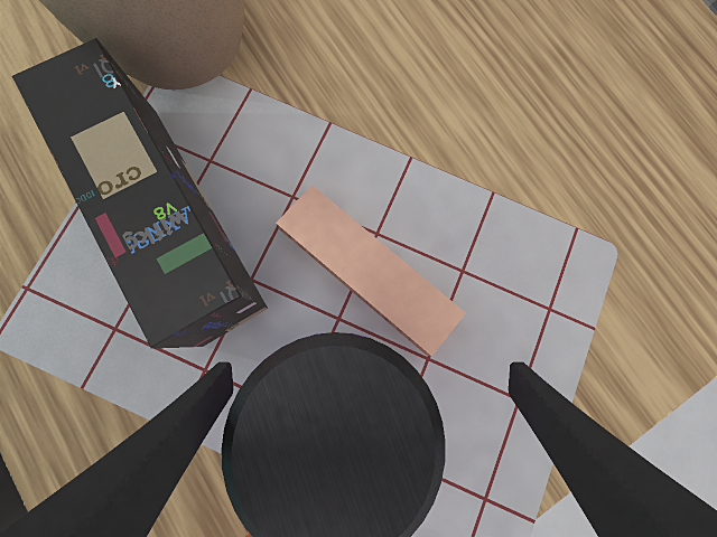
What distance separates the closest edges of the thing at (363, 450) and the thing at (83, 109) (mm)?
33 millimetres.
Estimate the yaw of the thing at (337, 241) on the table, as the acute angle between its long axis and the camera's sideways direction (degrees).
40 degrees.
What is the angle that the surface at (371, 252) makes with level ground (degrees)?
0 degrees.
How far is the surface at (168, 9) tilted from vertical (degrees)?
1 degree.
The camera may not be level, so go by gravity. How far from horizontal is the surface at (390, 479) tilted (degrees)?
0 degrees.
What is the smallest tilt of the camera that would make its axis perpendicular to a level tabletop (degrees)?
11 degrees.
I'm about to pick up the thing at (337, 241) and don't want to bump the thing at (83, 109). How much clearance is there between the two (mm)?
30 millimetres.
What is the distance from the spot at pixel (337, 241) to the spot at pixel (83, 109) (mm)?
143 millimetres.
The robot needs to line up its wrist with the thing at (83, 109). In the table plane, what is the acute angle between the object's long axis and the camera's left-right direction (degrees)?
59 degrees.
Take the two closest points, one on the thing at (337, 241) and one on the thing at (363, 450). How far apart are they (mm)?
19 millimetres.
